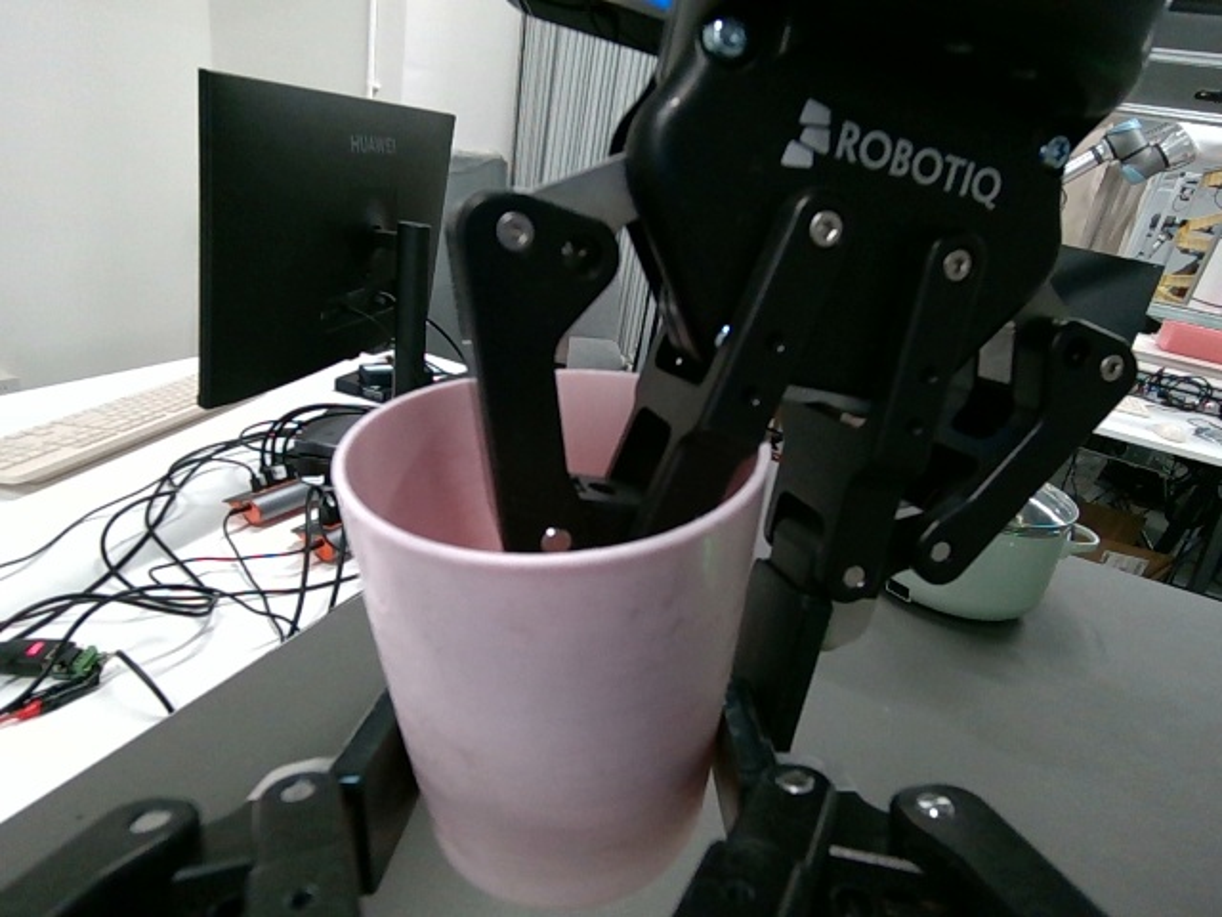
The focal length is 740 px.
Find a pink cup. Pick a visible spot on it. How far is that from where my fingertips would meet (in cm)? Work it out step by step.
Where the fingertips would meet: pixel (570, 746), depth ≈ 16.4 cm
Pink cup: pixel (558, 679), depth ≈ 9.9 cm
Ahead = object depth - fingertip depth = 9.9 - 16.4 = -6.5 cm
Right of the fingertips ≈ 0.2 cm
Down from the fingertips ≈ -3.4 cm
Distance = √(ahead² + right² + down²) = √((-6.5)² + 0.2² + (-3.4)²) = 7.3 cm
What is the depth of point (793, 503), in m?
0.16
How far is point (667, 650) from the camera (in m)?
0.10
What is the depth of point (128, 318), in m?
2.21
